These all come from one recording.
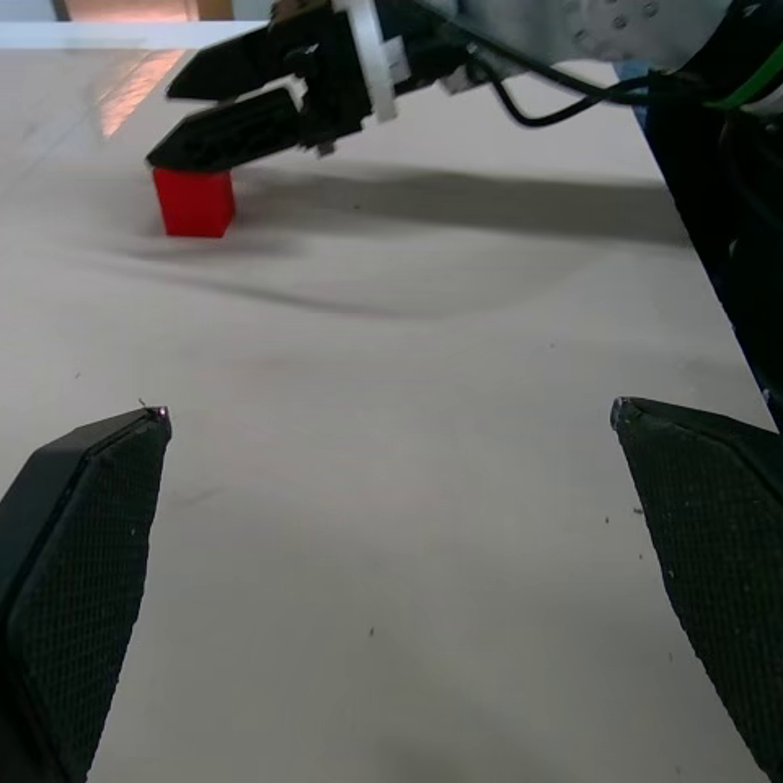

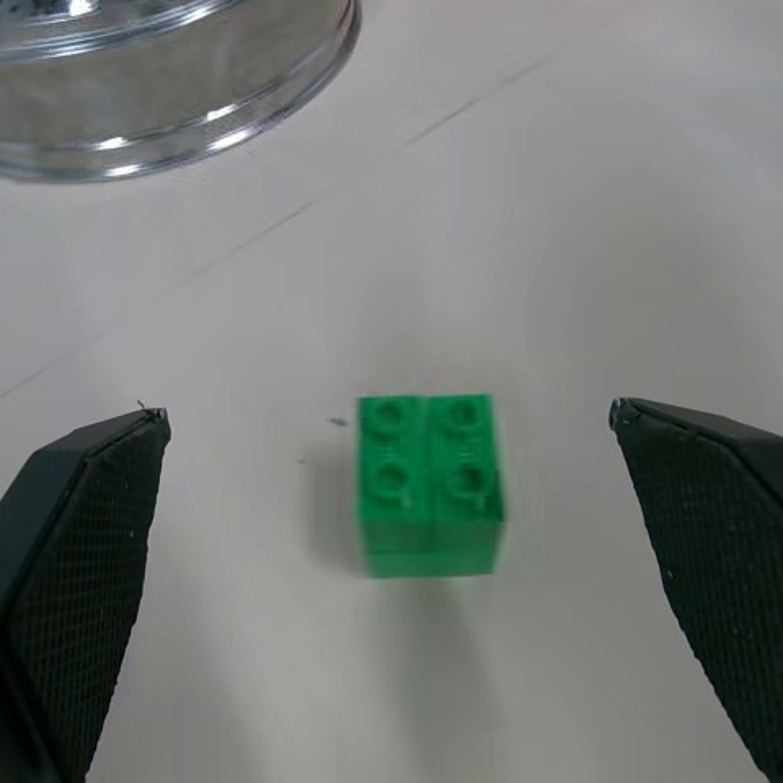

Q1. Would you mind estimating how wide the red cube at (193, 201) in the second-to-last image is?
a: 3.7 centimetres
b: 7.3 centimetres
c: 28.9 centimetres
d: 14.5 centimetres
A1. a

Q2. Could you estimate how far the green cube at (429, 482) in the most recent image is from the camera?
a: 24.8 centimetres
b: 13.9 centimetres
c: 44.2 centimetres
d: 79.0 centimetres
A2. b

